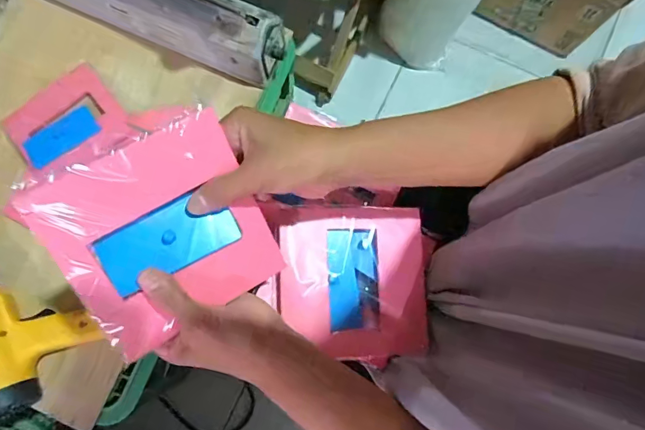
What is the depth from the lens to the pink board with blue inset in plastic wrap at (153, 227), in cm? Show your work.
Edges: (16, 219), (218, 121)
Real span parallel to the image plane ≈ 15.9 cm
Span in the image = √((218 − 16)² + (219 − 121)²) = 225 px
Focal length ≈ 420 px
Depth = focal length × real span ÷ span in the image = 420 × 15.9 ÷ 225 = 29.7 cm
